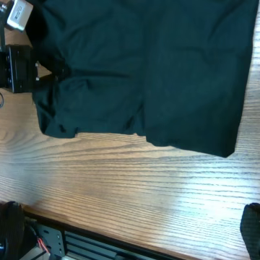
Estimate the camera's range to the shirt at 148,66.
0.327 m.
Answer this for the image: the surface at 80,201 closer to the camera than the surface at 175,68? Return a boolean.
False
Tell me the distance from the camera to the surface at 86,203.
0.479 m.
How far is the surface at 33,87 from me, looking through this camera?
0.339 m.
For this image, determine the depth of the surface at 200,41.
0.293 m.
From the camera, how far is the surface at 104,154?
0.427 m.
